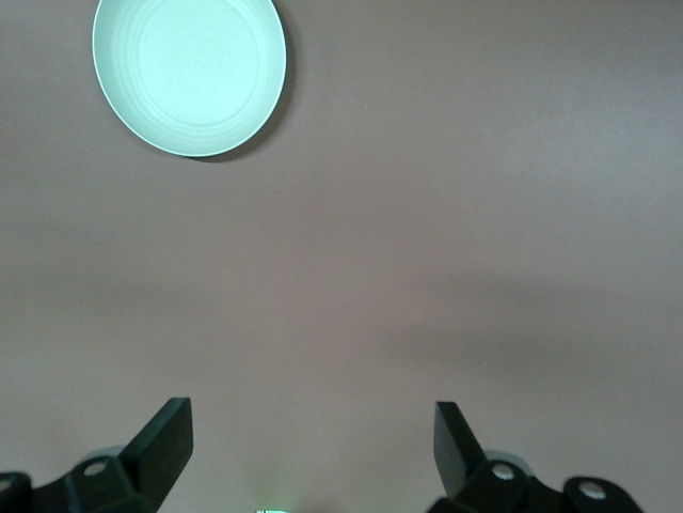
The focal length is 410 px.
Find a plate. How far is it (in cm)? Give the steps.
Location: (190, 70)
Edges: (98, 78), (283, 78)
Span in pixels = 283 - 98 = 185 px
True span ~ 21.8 cm
Distance = focal length * true span / span in pixels = 410 * 21.8 / 185 = 48.3 cm
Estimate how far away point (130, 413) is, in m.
0.610
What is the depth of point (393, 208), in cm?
53.2
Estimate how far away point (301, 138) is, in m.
0.517
